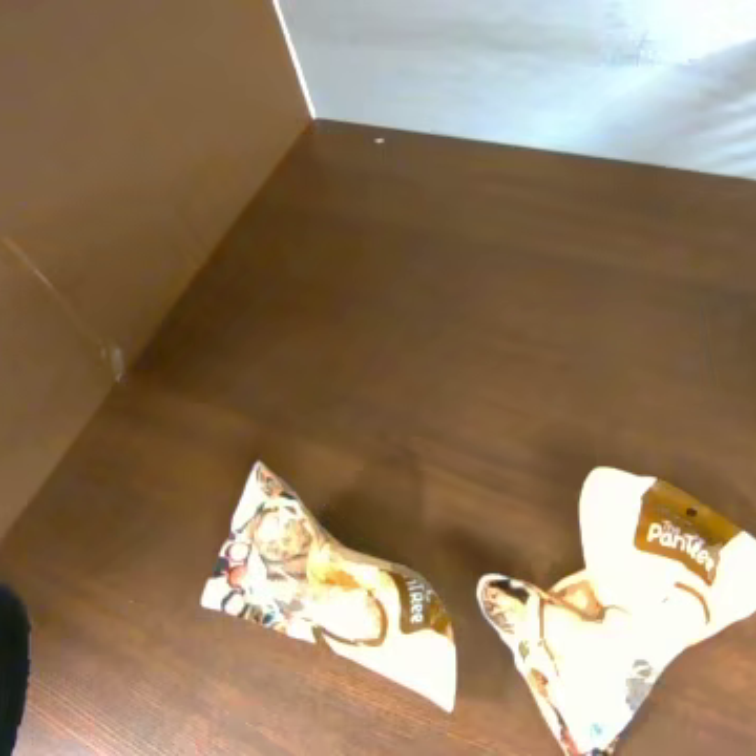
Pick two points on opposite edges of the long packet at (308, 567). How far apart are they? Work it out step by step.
Actual size ≈ 18.0 cm
Endpoints: (230, 533), (450, 628)
Size in pixels = sqrt((450 - 230)^2 + (628 - 533)^2) = 240 px
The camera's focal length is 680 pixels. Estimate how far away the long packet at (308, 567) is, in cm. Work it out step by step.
Distance = focal length * actual size / size in pixels = 680 * 18.0 / 240 = 51.0 cm
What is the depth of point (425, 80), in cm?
77.1
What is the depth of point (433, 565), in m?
0.536
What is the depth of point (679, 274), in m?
0.652
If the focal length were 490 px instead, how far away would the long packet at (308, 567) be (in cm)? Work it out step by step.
Distance = focal length * actual size / size in pixels = 490 * 18.0 / 240 = 36.8 cm
